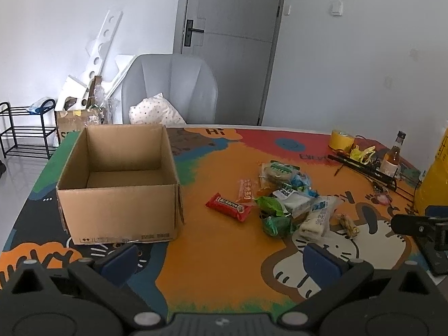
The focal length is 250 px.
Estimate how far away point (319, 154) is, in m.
0.689
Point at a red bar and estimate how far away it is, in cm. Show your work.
Pixel: (229, 208)
Edges: (211, 198), (247, 215)
Size in pixels = sqrt((247 - 211)**2 + (215 - 198)**2) = 40 px
Real size ~ 6.9 cm
Distance = focal length * real size / size in pixels = 250 * 6.9 / 40 = 43.1 cm
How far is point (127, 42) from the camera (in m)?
1.688
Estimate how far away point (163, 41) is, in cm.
175.9
